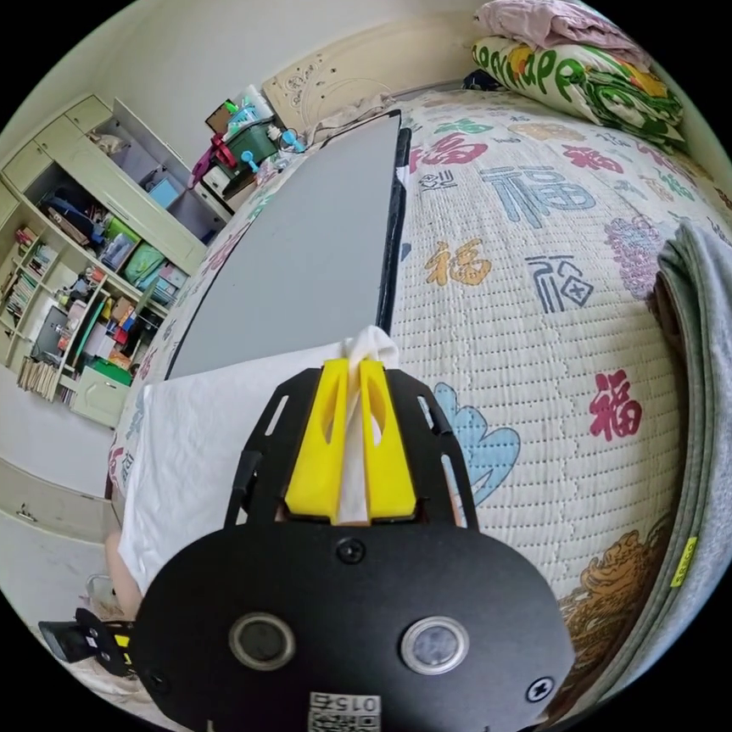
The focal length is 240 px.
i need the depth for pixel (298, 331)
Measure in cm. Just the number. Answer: 31.8
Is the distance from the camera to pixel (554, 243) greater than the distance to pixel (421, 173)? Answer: no
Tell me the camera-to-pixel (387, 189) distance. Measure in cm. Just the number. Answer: 40.5
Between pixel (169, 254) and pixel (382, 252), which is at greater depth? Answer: pixel (169, 254)
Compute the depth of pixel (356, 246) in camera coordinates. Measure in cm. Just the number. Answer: 35.1
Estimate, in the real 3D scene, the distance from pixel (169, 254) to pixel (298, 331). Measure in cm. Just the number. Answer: 319.2
